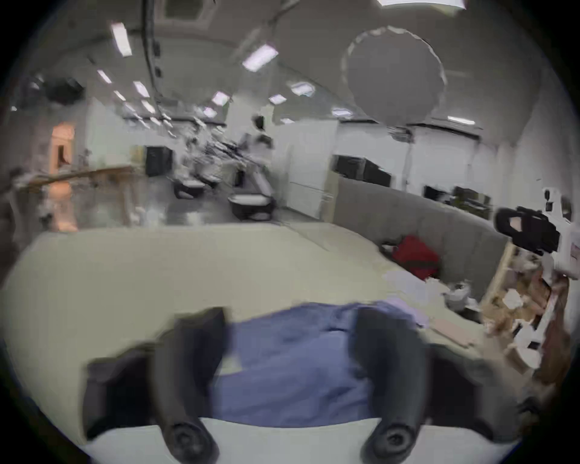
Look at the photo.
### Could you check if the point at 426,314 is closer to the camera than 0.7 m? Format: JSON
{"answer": true}

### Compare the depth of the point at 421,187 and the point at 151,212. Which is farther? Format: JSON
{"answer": "point at 421,187"}

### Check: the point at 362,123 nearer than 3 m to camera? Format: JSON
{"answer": false}

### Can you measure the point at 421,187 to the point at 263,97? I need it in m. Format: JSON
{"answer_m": 6.6}

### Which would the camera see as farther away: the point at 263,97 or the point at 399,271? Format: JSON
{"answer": "point at 263,97"}

